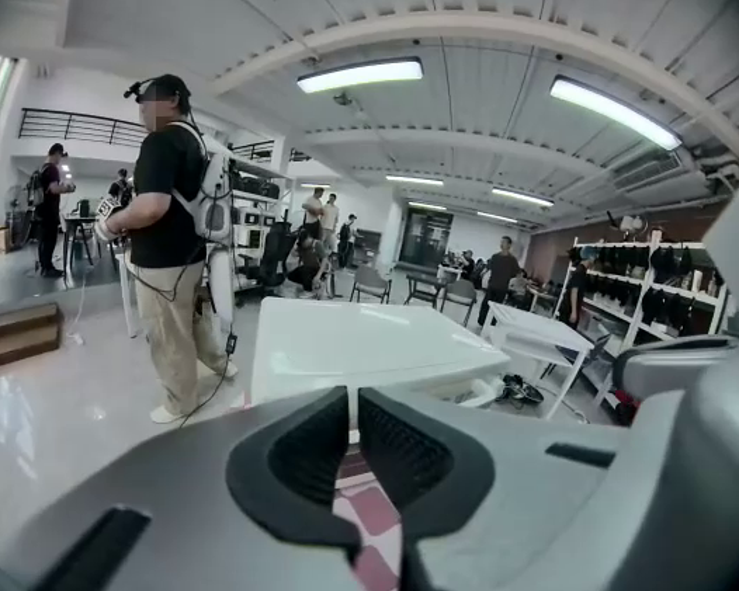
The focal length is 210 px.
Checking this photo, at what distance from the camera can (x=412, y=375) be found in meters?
0.25

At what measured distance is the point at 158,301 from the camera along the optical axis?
667 mm

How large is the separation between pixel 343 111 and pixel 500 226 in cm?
453.2

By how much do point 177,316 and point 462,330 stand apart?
1125 mm

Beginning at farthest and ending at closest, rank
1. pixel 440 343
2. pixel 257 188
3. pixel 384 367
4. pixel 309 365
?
pixel 257 188, pixel 440 343, pixel 384 367, pixel 309 365

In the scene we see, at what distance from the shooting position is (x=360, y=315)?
15.93 inches

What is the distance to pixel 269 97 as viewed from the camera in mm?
2015

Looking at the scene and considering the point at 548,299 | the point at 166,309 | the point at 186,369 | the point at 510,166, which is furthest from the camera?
the point at 548,299

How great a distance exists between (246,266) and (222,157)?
6.138 ft

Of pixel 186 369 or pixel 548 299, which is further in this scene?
pixel 548 299

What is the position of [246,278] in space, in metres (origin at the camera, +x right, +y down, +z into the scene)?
(-1.611, -0.212, 2.499)

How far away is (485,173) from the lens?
143.59 inches

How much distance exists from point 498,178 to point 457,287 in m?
2.72

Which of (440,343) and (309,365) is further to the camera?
(440,343)

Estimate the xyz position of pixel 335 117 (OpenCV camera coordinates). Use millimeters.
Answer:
(-487, -2734, 2584)

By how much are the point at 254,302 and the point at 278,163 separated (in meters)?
2.42

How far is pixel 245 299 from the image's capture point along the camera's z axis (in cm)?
251.7

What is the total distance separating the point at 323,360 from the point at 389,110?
3.29 m

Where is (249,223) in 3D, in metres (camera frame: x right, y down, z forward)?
(-1.633, -0.975, 2.518)

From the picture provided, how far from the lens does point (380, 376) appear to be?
0.24 metres

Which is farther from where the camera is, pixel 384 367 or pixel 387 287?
pixel 387 287

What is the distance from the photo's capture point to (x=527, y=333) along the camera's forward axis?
1369 mm

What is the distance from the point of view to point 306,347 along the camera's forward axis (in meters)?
0.26
